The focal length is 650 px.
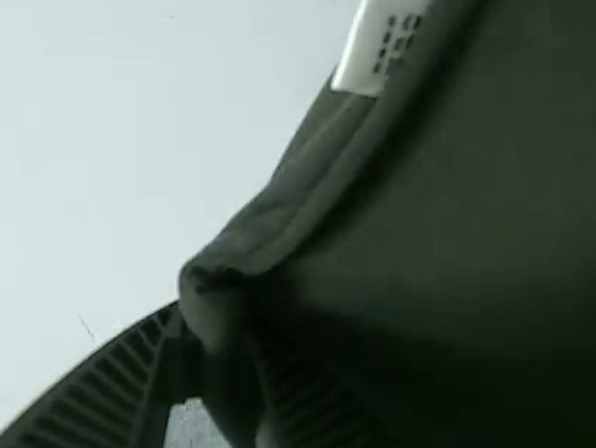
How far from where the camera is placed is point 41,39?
262 millimetres

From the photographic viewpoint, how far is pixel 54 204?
28.8 centimetres

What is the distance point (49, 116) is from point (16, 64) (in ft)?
0.082

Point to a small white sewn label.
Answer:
(384, 44)

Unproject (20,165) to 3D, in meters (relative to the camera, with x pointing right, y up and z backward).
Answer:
(-0.123, 0.026, -0.280)

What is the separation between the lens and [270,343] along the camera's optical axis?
0.114 m

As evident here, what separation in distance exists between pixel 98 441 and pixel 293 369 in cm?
3.3

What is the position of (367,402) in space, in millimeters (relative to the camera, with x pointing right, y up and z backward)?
(10, -27, -100)

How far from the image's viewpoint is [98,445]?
8.9cm

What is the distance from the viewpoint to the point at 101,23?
266mm

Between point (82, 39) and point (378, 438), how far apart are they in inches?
8.99

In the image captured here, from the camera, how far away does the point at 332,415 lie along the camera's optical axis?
0.318ft

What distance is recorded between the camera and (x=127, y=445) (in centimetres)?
9.0

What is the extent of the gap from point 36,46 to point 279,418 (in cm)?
22.2

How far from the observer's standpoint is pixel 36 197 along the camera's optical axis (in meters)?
0.286
